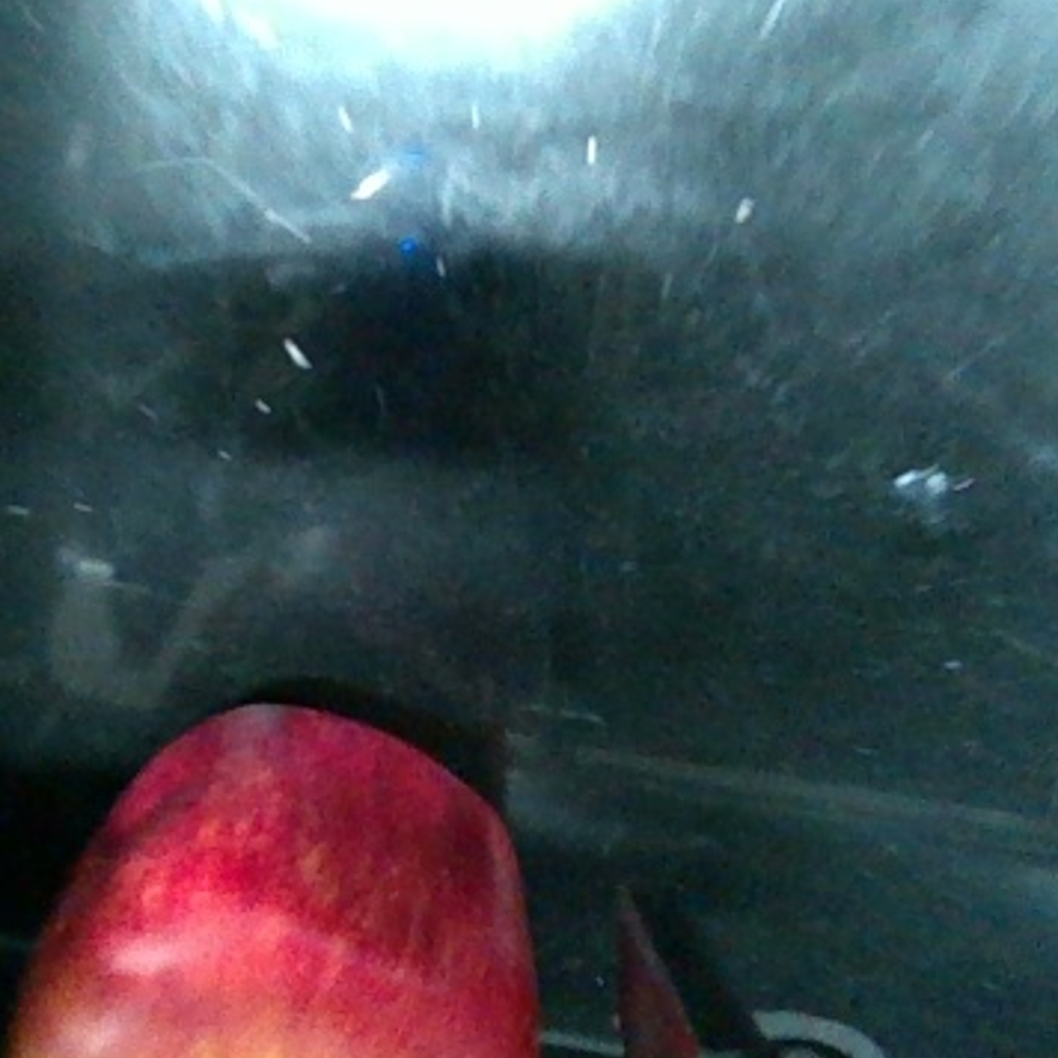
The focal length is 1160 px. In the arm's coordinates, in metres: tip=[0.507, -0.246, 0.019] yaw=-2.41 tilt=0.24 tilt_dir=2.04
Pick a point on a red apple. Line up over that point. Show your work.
Red apple: at (277, 958)
Spot straight below the gripper: (287, 912)
Offset right in the picture ≈ 0.002 m
Offset up in the picture ≈ 0.014 m (as if seen from straight overhead; perspective puts the point's pixel below the landing spot)
Picture right, in the arm's axes = (cos(yaw), sin(yaw)) = (cos(-2.41), sin(-2.41)) = (-0.744, -0.668)
Picture up, in the arm's axes = (-sin(yaw), cos(yaw)) = (0.668, -0.744)
Move = offset right × picture right + offset up × picture up = 0.002 × (-0.744, -0.668) + 0.014 × (0.668, -0.744) = (0.008, -0.012) m
Target = tip + move = (0.507, -0.246) + (0.008, -0.012) = (0.515, -0.258) m
Distance to move = √(0.008² + (-0.012)²) = 0.014 m
Lined up already (within 0.02 m)? 0.014 < 0.02, so yes
